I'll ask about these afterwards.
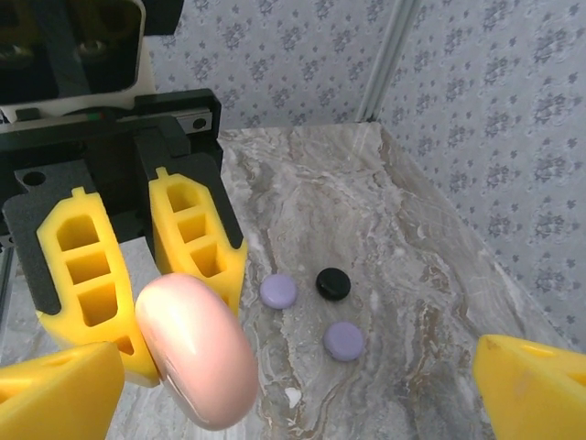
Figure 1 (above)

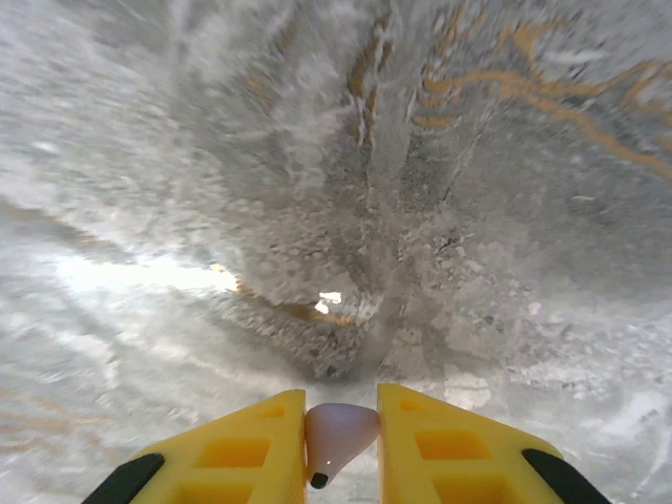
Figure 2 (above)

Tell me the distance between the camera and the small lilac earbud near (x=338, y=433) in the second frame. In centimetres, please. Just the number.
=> 8.6
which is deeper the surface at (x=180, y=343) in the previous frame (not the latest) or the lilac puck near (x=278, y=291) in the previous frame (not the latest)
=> lilac puck near (x=278, y=291) in the previous frame (not the latest)
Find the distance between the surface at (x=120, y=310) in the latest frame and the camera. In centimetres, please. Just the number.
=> 9.1
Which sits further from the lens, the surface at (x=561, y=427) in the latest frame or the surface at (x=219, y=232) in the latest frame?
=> surface at (x=561, y=427) in the latest frame
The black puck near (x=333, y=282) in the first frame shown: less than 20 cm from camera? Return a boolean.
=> false
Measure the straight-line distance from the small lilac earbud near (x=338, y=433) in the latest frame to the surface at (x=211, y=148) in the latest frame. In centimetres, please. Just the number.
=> 6.2
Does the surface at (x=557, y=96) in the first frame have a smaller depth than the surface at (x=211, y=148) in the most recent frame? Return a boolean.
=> false
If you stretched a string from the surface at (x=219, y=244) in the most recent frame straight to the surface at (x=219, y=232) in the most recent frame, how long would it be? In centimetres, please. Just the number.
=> 0.3
